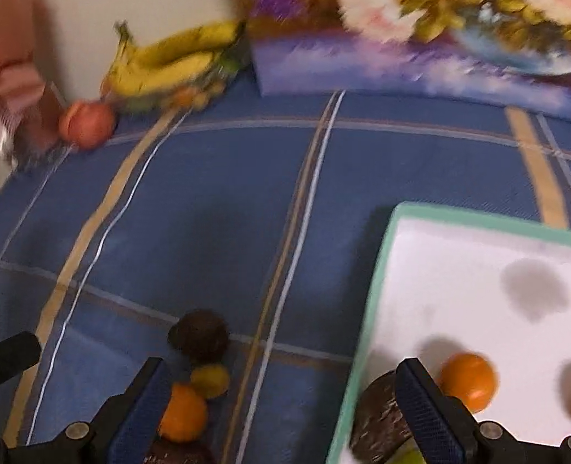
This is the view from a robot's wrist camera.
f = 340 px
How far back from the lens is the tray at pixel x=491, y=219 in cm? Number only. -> 19.7
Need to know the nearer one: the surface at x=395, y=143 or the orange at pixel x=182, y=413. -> orange at pixel x=182, y=413
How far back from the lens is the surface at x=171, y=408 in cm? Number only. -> 16.6
